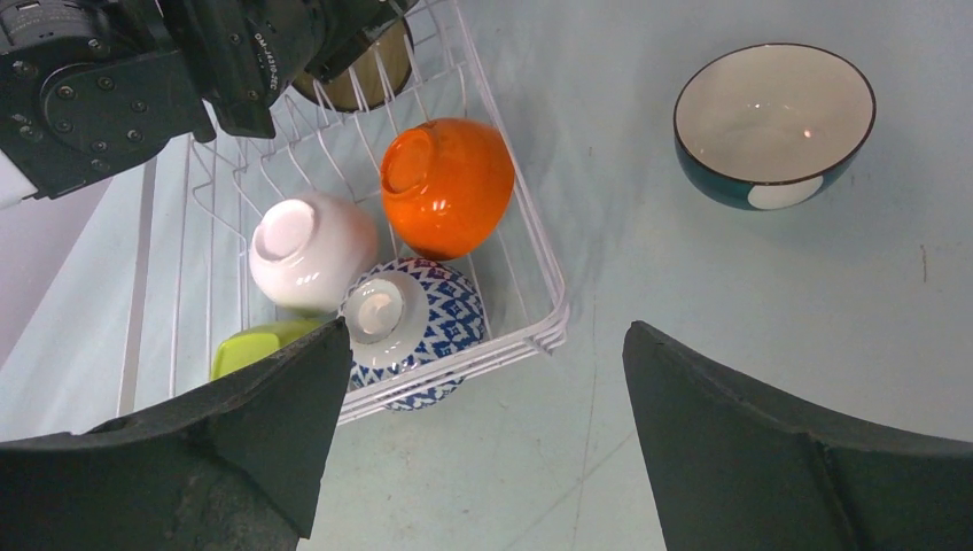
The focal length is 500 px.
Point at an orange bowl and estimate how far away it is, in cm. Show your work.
Location: (448, 165)
Edges: (448, 118), (448, 260)
Size in the image = 260 - 118 = 142 px
True size ≈ 10.4 cm
Distance from the camera = focal length * true size / size in the image = 500 * 10.4 / 142 = 36.6 cm
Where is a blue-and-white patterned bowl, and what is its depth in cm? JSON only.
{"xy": [410, 310], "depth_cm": 32.8}
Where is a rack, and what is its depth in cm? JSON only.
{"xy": [244, 172], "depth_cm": 56.1}
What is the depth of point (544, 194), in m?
0.419
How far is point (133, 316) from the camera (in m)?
0.371
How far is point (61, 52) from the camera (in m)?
0.187
